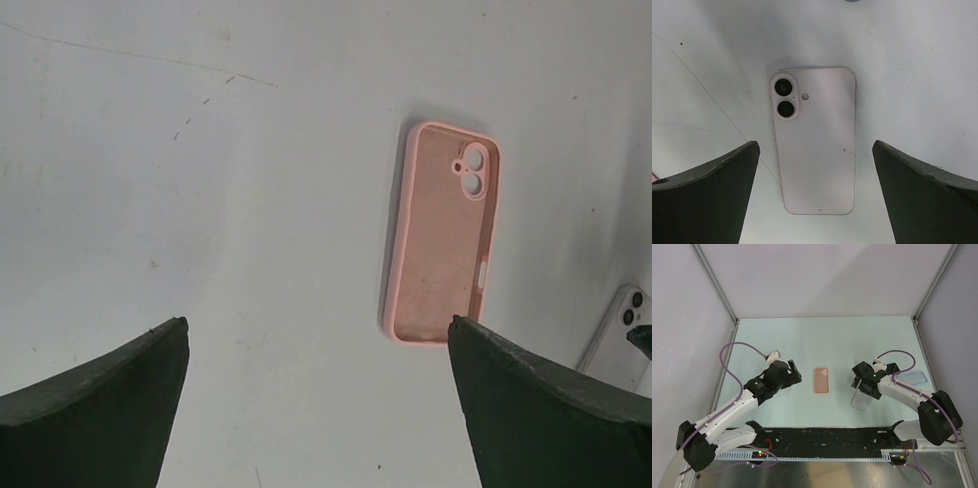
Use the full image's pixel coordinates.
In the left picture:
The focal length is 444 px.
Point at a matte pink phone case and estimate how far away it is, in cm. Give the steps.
Position in the image: (442, 240)
Edge pixels: (428, 343), (458, 128)
Apparent size = √((458 - 428)² + (343 - 128)²) = 217 px
Actual size ≈ 15.2 cm
Distance from the camera = focal length · actual size / apparent size = 444 · 15.2 / 217 = 31.1 cm
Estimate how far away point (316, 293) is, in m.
0.281
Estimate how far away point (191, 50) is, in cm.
24.3
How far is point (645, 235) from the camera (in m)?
0.393
